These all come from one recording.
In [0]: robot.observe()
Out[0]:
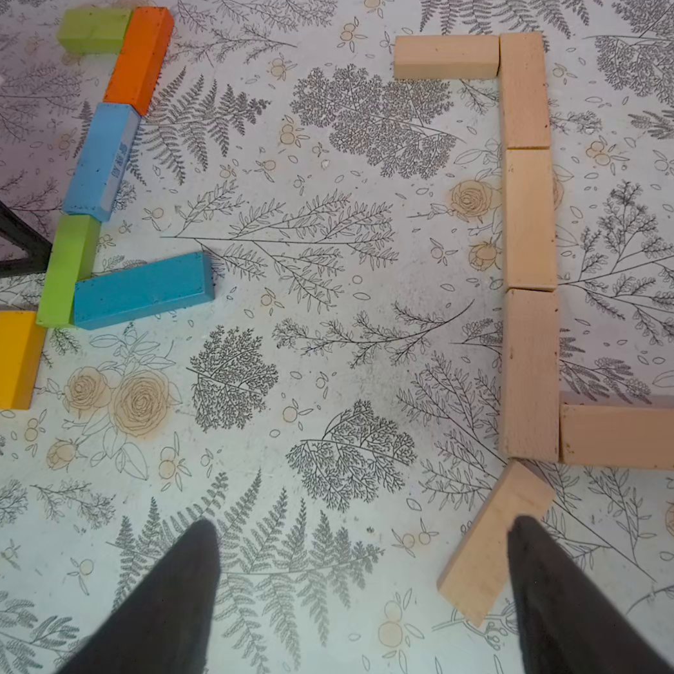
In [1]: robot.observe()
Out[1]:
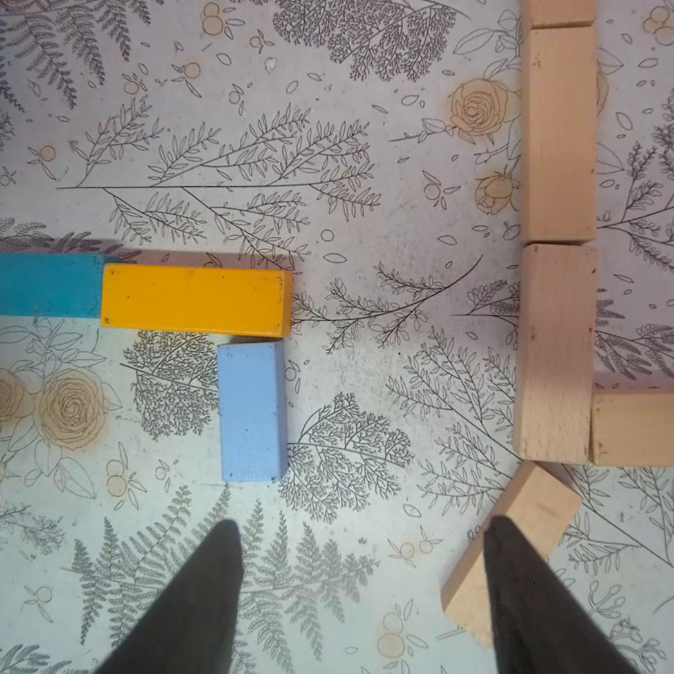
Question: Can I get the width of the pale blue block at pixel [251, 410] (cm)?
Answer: 3.2 cm

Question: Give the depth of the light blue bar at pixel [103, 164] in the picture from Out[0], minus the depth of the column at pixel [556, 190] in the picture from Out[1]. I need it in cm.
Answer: 12.5 cm

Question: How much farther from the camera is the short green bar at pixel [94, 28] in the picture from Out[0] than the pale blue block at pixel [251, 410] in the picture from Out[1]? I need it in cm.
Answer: 15.4 cm

